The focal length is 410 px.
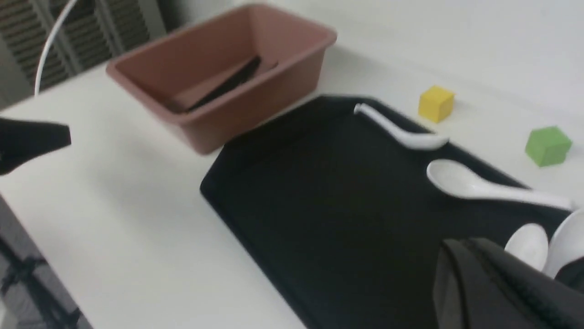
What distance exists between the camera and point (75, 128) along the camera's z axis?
707mm

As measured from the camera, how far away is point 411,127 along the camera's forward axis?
1.986ft

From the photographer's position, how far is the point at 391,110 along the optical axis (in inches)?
25.15

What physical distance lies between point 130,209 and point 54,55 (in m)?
0.638

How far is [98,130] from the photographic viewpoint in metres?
0.696

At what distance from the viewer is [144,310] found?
43.8 centimetres

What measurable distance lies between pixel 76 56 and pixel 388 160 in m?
0.852

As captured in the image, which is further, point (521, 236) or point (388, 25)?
point (388, 25)

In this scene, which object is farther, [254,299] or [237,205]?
[237,205]

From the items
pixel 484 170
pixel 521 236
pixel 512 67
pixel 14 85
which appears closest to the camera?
pixel 521 236

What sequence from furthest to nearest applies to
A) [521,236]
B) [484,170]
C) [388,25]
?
[388,25], [484,170], [521,236]

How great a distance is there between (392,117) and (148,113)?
41.3cm

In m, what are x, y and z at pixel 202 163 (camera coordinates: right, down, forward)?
(-0.143, -0.012, 0.605)

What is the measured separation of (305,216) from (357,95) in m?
0.273

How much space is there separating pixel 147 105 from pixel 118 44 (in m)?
0.640

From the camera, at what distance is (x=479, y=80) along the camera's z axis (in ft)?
2.200

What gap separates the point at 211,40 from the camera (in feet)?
2.362

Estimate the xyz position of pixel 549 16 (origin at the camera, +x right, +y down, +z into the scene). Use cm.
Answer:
(32.7, -20.4, 54.6)

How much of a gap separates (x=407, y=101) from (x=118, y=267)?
0.479 metres

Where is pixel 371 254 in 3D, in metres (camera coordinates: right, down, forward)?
(0.078, 0.091, 0.457)

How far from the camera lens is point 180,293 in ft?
1.471

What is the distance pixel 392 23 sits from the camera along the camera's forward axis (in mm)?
725

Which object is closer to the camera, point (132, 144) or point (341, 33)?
point (132, 144)
